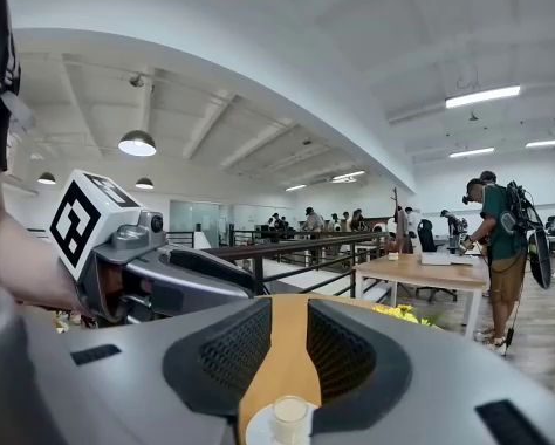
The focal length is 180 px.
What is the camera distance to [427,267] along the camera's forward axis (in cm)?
114.3

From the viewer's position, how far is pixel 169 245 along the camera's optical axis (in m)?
0.192

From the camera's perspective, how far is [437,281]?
0.876 meters

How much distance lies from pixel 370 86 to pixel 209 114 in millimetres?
3536

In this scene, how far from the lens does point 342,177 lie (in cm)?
555.3

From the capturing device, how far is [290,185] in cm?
630.7

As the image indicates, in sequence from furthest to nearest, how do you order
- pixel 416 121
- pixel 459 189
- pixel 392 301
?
pixel 459 189 > pixel 416 121 > pixel 392 301

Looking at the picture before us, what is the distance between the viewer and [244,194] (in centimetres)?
670.3

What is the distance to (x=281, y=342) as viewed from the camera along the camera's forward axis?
0.508 meters

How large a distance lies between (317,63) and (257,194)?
5.245 meters

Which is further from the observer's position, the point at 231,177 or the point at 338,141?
the point at 231,177

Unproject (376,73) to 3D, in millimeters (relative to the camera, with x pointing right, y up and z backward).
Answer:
(1609, 2518, -2160)

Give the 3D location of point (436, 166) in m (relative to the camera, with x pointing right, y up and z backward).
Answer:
(5.023, 1.770, -4.257)

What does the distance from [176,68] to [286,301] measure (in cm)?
163.5

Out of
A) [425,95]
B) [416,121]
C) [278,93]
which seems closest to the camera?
[278,93]

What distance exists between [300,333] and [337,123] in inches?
81.05

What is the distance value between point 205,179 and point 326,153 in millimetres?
4455

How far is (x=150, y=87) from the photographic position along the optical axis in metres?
2.295

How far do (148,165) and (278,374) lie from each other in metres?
6.953

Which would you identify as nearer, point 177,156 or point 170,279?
point 170,279

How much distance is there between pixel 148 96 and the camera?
2.487 metres

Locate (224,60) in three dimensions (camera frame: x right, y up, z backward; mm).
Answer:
(-399, 1127, -965)

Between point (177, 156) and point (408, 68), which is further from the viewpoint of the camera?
point (177, 156)
